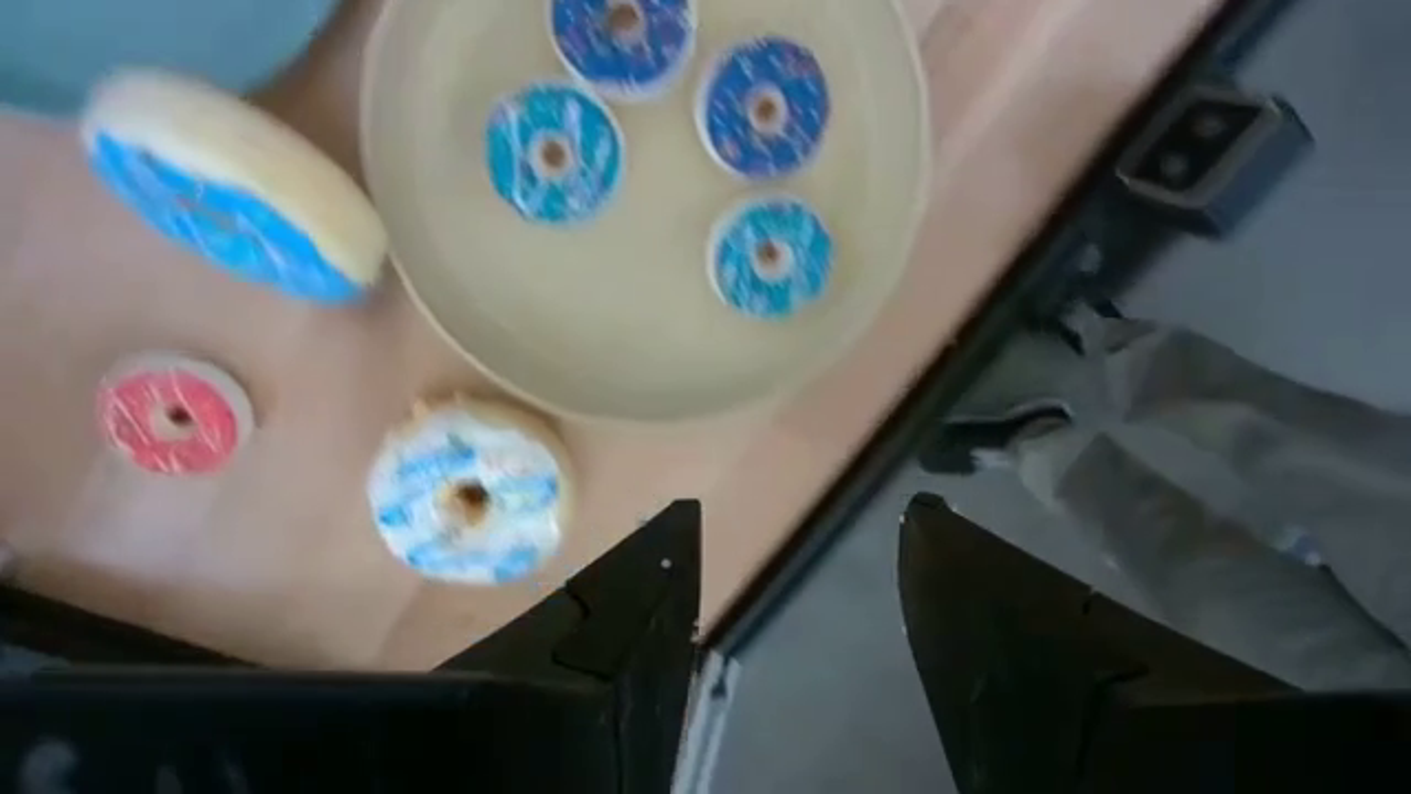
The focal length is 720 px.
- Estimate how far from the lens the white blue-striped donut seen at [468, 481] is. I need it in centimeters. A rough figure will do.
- 29 centimeters or so.
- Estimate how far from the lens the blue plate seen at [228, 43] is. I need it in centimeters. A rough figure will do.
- 23 centimeters or so.
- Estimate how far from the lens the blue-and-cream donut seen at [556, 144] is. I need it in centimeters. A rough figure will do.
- 24 centimeters or so.
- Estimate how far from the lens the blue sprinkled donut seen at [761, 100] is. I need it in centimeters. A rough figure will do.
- 25 centimeters or so.
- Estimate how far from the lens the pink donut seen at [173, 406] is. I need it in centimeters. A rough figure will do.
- 27 centimeters or so.
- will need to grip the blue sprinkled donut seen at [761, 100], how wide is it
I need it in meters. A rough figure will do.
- 0.05 meters wide.
